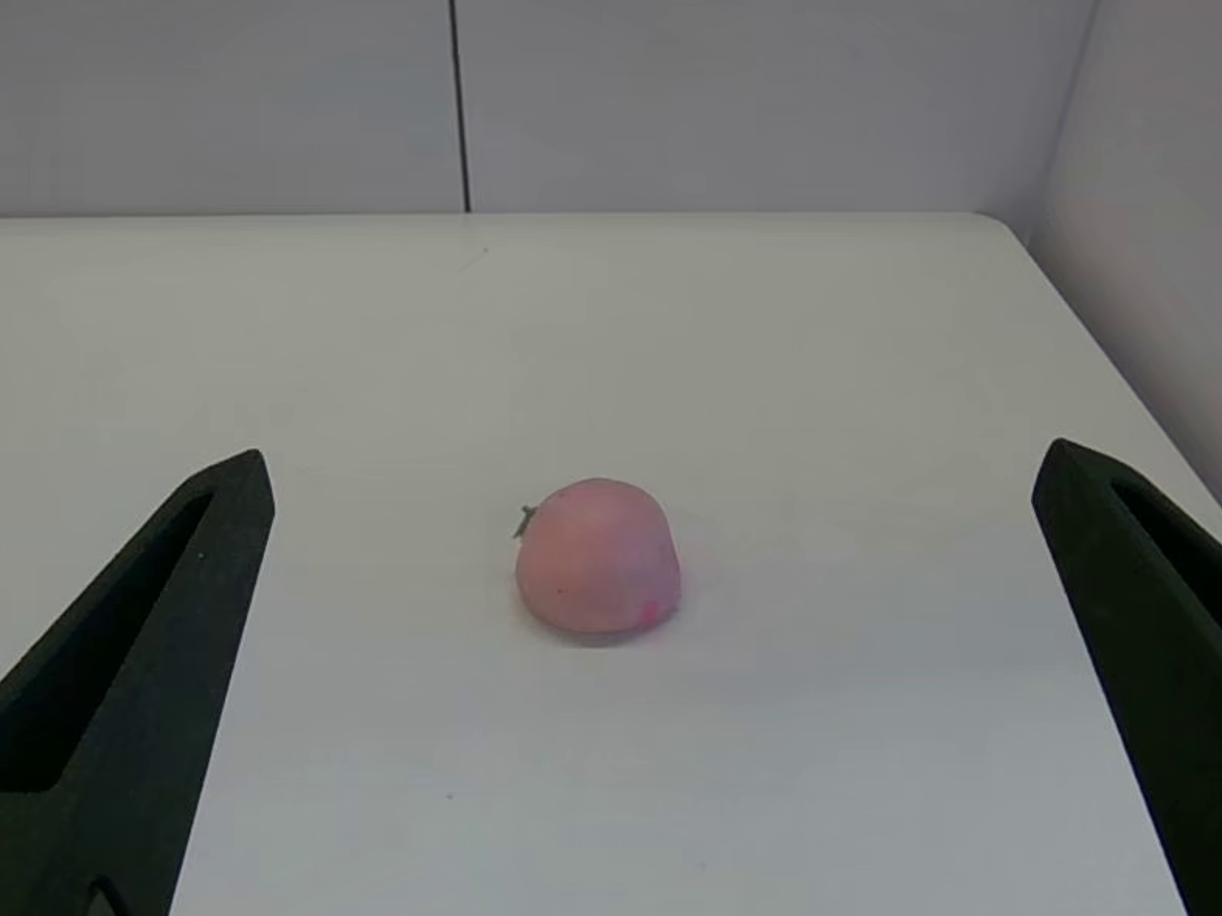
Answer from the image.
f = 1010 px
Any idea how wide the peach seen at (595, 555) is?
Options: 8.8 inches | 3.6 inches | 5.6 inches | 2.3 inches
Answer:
2.3 inches
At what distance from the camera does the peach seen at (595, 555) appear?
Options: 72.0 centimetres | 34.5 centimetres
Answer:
34.5 centimetres
